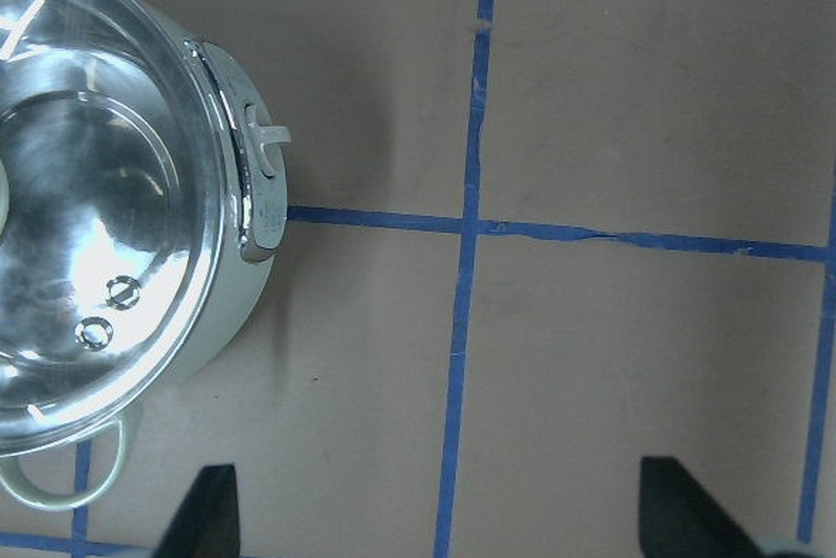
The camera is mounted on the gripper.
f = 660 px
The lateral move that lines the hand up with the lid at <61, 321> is 0.203 m to the left.
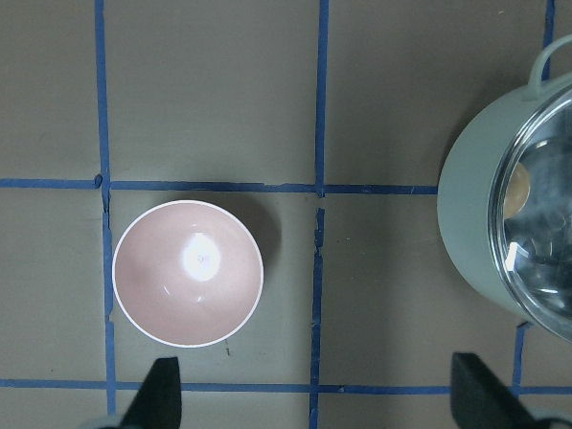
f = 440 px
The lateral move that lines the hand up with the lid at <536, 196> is 0.254 m to the right.
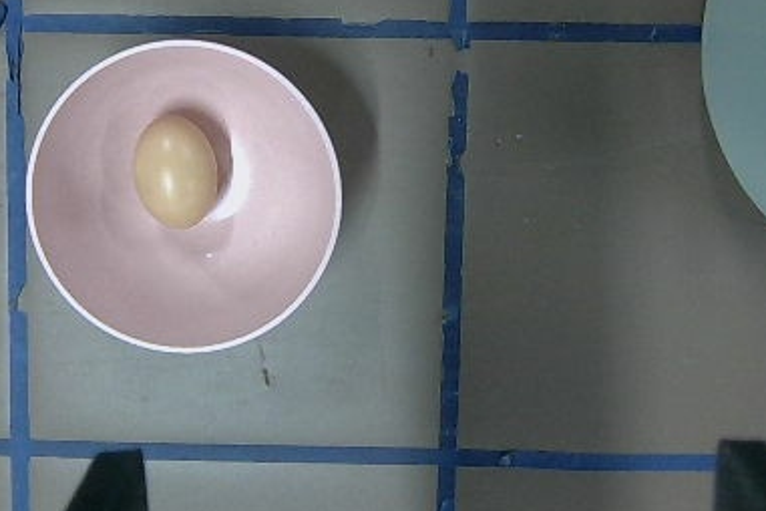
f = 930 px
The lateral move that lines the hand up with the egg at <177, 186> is 0.100 m to the left.
